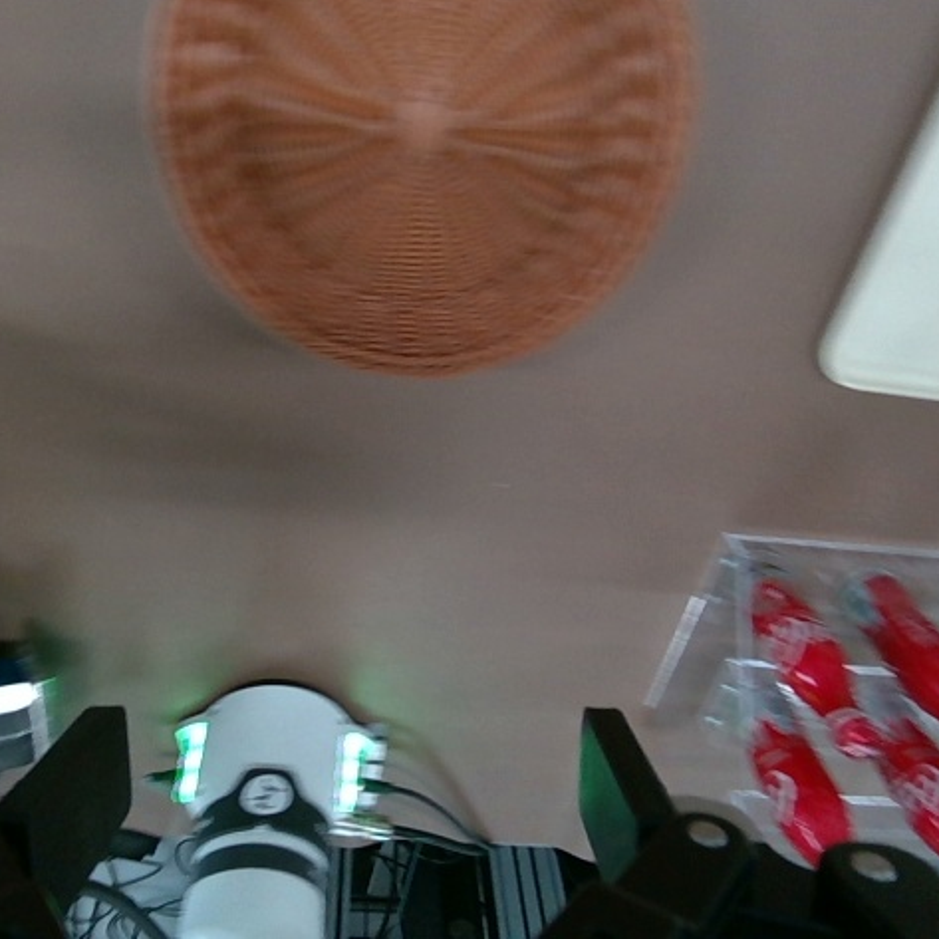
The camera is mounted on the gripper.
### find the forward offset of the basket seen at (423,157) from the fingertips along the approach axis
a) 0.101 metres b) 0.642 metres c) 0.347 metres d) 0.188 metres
c)

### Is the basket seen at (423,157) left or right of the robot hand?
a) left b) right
b)

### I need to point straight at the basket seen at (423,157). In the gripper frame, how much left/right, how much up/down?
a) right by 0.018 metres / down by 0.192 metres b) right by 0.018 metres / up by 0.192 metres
b)

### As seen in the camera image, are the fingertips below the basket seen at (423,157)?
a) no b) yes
b)

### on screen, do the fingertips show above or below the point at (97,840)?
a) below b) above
b)

